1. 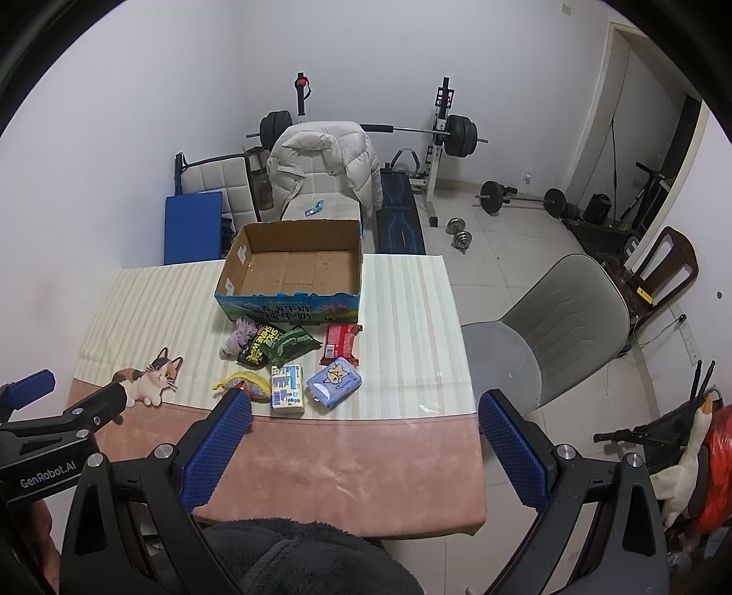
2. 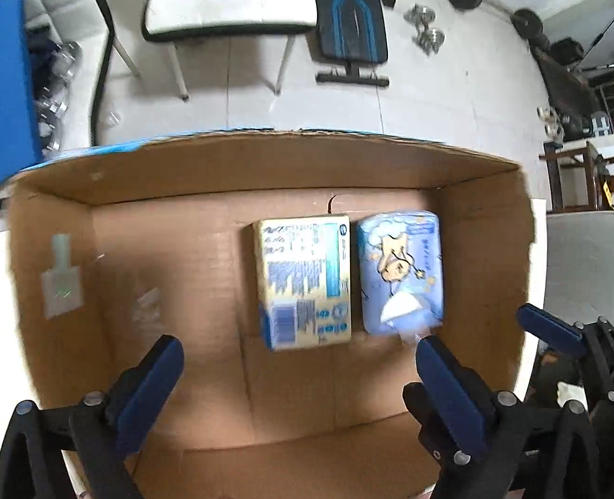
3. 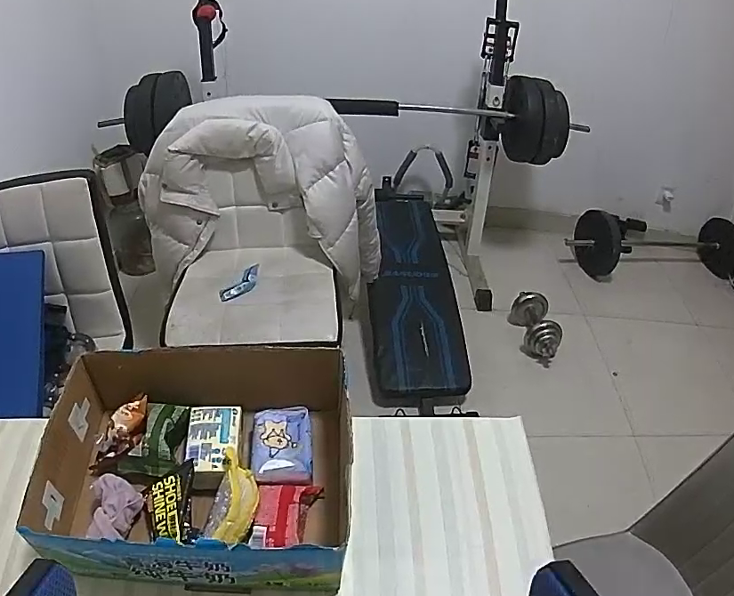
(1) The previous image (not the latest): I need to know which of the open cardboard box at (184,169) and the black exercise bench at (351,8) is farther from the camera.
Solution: The black exercise bench
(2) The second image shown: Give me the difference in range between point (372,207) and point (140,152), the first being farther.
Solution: 0.116 m
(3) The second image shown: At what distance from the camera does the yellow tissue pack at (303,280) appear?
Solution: 0.178 m
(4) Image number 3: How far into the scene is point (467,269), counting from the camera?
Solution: 1.963 m
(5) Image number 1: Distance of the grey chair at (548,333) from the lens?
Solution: 0.792 m
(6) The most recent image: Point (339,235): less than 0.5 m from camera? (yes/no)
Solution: No
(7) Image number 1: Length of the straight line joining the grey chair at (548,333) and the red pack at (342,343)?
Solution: 0.681 m
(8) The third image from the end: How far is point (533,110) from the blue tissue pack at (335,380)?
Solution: 2.258 m
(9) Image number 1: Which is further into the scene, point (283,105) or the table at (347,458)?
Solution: Point (283,105)
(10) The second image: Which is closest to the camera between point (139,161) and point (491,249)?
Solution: Point (139,161)
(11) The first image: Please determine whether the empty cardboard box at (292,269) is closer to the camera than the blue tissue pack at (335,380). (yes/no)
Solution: No
